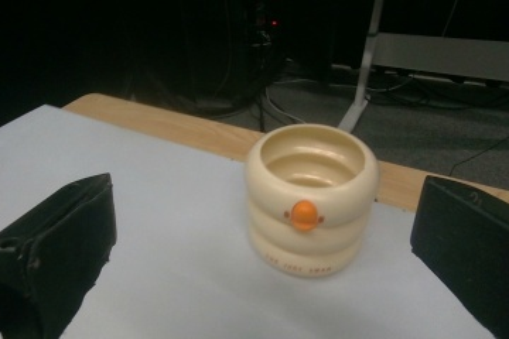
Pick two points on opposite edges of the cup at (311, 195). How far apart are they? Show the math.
True size ≈ 12.6 cm
Edges: (311, 125), (311, 276)
Size in pixels = 276 − 125 = 151 px
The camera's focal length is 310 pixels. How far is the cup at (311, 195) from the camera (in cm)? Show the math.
Distance = focal length × true size ÷ size in pixels = 310 × 12.6 ÷ 151 = 25.9 cm
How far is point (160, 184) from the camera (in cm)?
36.7
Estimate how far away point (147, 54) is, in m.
1.509
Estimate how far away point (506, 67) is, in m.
1.238
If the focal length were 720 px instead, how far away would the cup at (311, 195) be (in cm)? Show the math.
Distance = focal length × true size ÷ size in pixels = 720 × 12.6 ÷ 151 = 60.1 cm
